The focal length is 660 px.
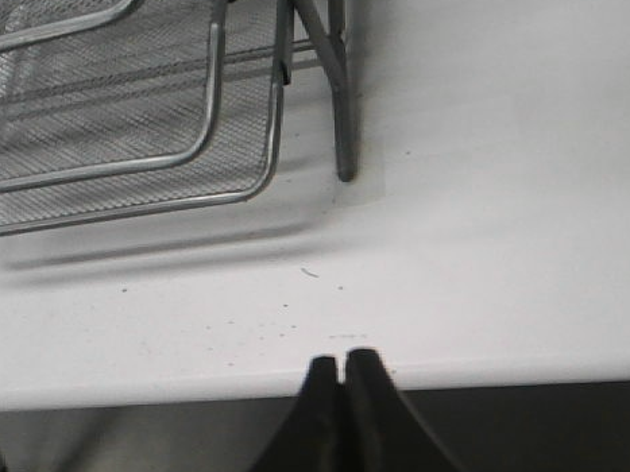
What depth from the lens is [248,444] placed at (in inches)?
44.53

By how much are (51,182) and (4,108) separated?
0.217 m

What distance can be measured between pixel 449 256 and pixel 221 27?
15.6 centimetres

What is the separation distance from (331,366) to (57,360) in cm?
33.1

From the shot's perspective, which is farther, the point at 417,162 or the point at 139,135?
the point at 139,135

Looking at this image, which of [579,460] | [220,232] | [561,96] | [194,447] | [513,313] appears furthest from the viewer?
[194,447]

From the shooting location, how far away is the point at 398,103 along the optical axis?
38.4cm

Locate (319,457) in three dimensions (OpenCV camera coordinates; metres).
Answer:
(0.001, 0.026, 0.080)

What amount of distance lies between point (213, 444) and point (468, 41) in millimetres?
943

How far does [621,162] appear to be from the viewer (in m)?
0.323

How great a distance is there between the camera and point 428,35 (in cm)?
39.6

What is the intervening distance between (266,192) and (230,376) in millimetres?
108

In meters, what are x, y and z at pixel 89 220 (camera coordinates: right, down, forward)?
(-0.125, -0.009, 0.376)

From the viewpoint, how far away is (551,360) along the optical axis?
299 millimetres

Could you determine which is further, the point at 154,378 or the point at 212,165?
the point at 212,165

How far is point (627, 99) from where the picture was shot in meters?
0.334

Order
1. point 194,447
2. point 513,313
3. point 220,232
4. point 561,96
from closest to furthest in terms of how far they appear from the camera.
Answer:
1. point 513,313
2. point 561,96
3. point 220,232
4. point 194,447

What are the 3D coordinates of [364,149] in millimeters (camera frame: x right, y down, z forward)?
(29, -50, 380)

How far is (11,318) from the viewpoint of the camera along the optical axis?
427 mm

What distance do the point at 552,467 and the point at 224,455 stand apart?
530 millimetres

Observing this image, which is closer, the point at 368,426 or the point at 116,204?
the point at 368,426

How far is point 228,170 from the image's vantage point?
15.75 inches

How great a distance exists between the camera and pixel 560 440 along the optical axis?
0.942 meters
